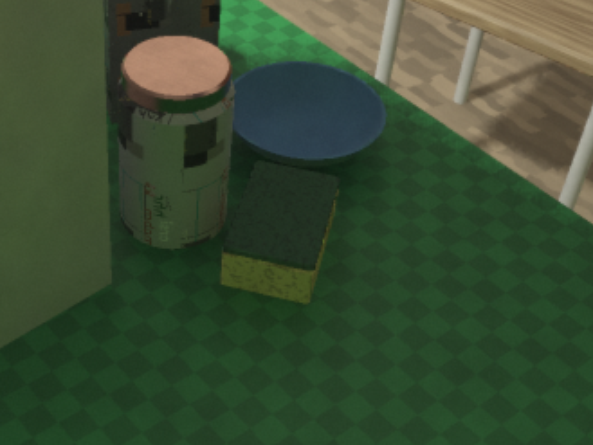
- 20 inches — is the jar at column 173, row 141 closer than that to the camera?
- No.
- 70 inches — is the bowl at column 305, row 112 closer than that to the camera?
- Yes.
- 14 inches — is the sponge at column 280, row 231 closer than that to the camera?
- No.
